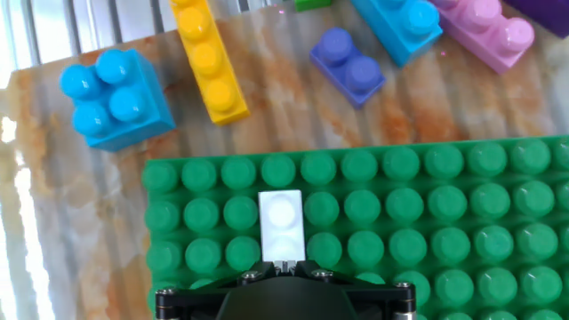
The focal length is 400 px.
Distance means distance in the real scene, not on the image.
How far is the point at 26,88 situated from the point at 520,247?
44.4 centimetres

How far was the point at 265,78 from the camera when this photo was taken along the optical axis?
359 millimetres

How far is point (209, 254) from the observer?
0.312 metres

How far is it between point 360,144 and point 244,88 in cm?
11.5

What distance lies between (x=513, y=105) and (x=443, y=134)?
0.064 metres

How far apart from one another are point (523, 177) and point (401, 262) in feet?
0.379

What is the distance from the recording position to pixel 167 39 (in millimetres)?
367

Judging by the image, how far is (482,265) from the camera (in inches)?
12.35

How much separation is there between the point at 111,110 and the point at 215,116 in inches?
3.12

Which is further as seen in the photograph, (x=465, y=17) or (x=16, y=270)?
(x=16, y=270)

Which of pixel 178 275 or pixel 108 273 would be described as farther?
pixel 108 273

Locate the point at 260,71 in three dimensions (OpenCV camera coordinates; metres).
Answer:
(-0.025, -0.084, 0.360)

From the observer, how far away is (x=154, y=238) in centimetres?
32.9

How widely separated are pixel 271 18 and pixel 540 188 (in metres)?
0.260

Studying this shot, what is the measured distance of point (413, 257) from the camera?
30.4cm

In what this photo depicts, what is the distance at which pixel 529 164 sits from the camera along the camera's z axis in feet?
0.987

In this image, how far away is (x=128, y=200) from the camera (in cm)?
35.9

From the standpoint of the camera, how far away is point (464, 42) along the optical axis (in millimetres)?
344

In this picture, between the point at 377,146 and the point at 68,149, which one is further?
the point at 68,149

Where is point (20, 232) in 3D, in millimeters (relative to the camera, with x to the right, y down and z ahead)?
(-242, 60, 364)

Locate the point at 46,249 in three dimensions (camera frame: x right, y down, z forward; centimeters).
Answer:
(-21.7, 7.5, 36.1)
